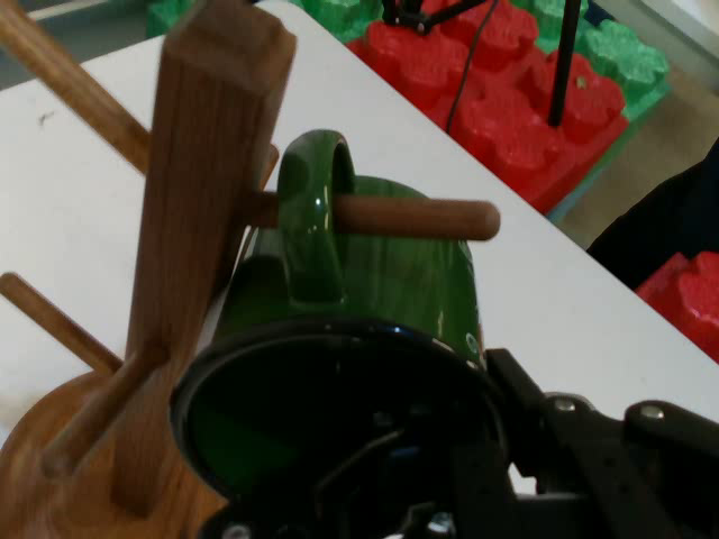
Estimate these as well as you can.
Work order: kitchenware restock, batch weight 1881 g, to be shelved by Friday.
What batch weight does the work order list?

1881 g

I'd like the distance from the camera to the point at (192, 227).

Measured from the camera, the point at (192, 227) is 172mm away.

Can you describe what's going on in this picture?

A shiny green mug with a dark rim hangs by its handle from a wooden stand on a white table, with black gripper parts in front and red and green bumpy blocks in the background.

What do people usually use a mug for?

It is normally used for drinking hot drinks such as coffee or tea.

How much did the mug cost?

The photo can't tell me that.

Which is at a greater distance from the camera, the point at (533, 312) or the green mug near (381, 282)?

Between the point at (533, 312) and the green mug near (381, 282), the object deeper in the scene is the point at (533, 312).

